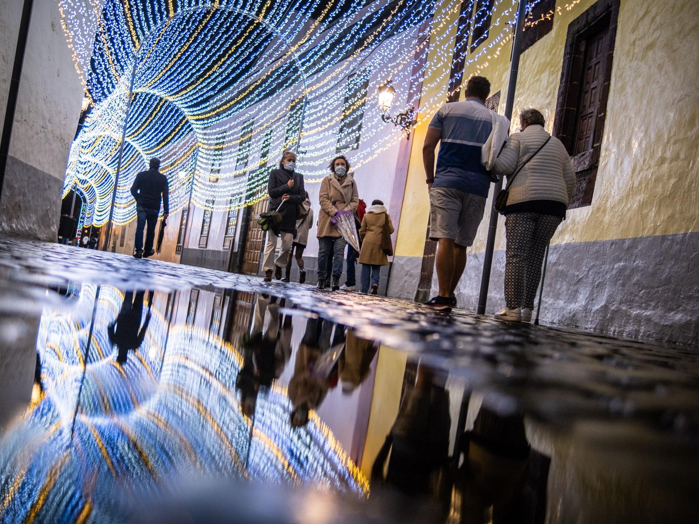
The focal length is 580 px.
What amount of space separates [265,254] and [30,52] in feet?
14.4

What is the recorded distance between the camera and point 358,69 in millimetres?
14000

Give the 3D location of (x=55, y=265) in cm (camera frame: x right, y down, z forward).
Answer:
(-163, 2, 323)

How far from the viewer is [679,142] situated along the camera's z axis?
485 centimetres

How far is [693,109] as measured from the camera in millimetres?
4771

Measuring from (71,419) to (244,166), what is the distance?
22.2 m

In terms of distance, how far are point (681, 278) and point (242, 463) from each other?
189 inches

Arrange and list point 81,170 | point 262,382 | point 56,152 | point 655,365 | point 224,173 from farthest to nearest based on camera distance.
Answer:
point 81,170
point 224,173
point 56,152
point 655,365
point 262,382

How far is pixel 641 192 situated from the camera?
17.2ft

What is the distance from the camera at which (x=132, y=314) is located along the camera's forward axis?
152 centimetres

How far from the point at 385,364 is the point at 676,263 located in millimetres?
4115

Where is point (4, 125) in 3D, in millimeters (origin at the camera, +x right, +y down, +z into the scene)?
(-4034, -1599, 6799)

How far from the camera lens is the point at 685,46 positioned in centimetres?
503

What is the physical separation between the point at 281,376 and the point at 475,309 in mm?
7019

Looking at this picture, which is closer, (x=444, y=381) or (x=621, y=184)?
(x=444, y=381)

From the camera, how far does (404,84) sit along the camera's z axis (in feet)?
40.2

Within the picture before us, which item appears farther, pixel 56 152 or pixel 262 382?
pixel 56 152

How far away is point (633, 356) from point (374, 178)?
34.4ft

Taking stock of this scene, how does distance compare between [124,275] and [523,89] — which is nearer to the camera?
[124,275]

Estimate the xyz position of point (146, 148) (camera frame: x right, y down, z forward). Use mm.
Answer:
(-9122, -5109, 26147)

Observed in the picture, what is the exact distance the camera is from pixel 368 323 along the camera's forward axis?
257cm

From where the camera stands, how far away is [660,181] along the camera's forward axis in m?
5.01

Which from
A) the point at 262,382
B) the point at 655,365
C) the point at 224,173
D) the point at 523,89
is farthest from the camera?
the point at 224,173
